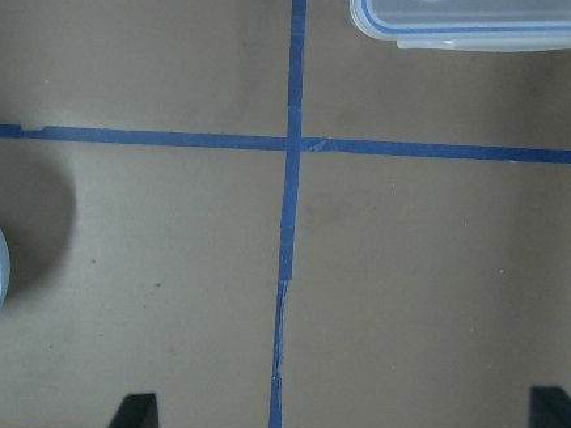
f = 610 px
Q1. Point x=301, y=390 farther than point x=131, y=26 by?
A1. about 6.3cm

